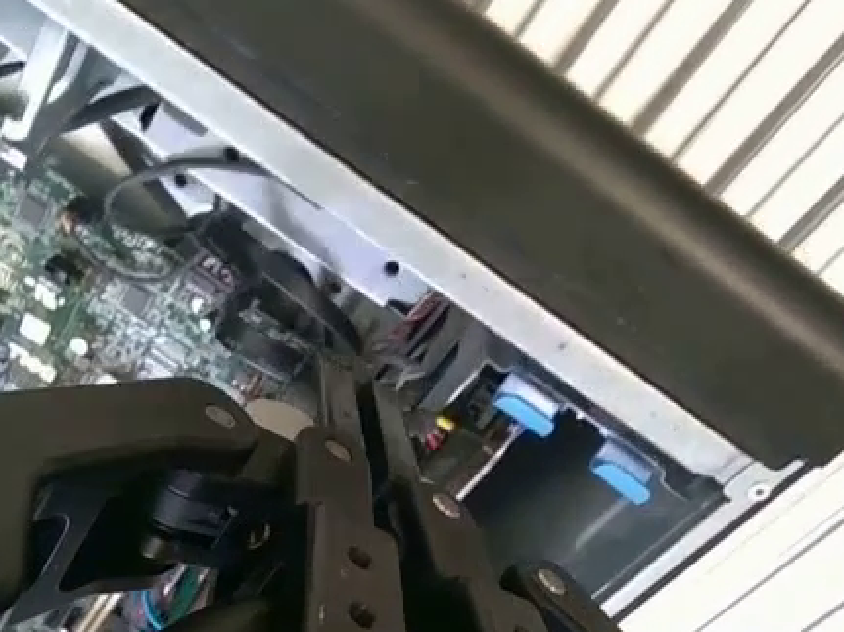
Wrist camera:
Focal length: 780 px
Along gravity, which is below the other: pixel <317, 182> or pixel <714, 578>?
Pixel <714, 578>.
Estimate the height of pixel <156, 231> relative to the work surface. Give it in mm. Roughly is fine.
Roughly 0 mm.
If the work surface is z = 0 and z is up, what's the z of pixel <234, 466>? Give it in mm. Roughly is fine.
Roughly 233 mm.
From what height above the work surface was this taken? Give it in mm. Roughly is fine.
Roughly 326 mm.
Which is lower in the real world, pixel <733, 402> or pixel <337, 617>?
Pixel <733, 402>.
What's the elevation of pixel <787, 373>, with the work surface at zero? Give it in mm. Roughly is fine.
Roughly 159 mm.
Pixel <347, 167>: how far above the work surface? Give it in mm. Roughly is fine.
Roughly 154 mm.
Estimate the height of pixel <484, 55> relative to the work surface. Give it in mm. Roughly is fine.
Roughly 149 mm.
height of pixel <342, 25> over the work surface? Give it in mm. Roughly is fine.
Roughly 152 mm.
